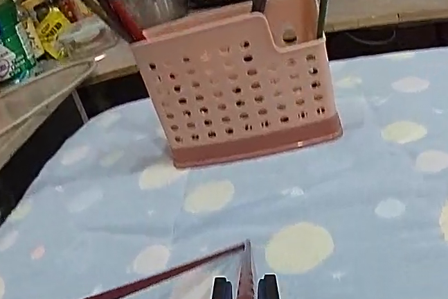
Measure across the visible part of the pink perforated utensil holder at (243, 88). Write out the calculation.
Real span ~ 18.0 cm
Edges: (152, 101), (327, 61)
Span in the image = sqrt((327 - 152)**2 + (101 - 61)**2) = 180 px
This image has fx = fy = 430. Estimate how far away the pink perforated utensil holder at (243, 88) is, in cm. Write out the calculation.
Distance = focal length * real span / span in the image = 430 * 18.0 / 180 = 43.0 cm
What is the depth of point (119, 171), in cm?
49.9
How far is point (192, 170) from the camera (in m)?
0.456
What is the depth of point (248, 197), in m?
0.388
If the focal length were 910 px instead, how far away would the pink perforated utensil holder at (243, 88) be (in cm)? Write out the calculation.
Distance = focal length * real span / span in the image = 910 * 18.0 / 180 = 91.0 cm
